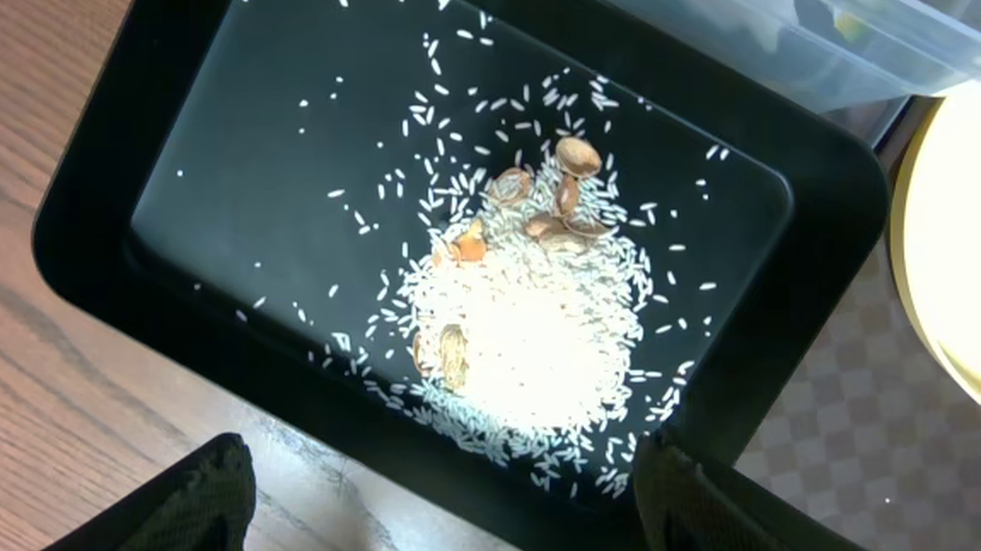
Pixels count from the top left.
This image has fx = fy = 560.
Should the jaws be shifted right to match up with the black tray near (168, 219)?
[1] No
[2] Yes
1
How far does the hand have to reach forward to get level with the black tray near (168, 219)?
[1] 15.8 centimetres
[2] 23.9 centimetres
1
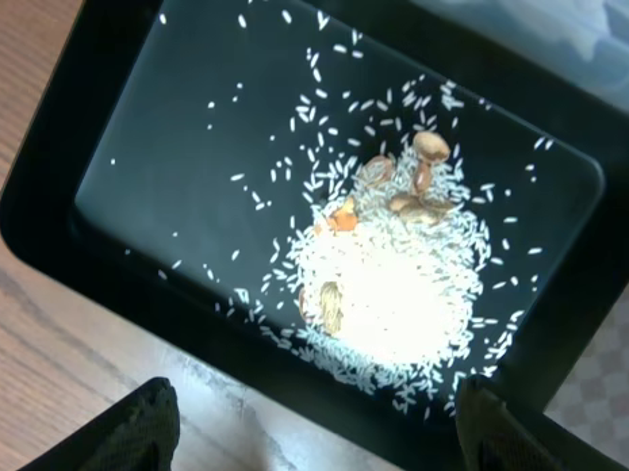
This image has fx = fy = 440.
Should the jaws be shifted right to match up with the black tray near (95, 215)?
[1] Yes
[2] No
2
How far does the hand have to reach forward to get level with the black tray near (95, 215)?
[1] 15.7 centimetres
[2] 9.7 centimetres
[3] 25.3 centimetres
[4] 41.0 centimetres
1
